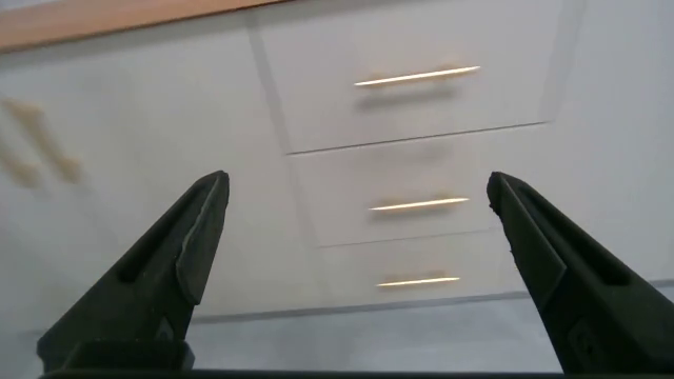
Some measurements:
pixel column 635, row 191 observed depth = 61 centimetres
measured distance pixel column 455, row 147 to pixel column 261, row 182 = 32 centimetres
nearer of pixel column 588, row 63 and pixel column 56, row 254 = Pixel column 588, row 63
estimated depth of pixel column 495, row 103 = 49 centimetres
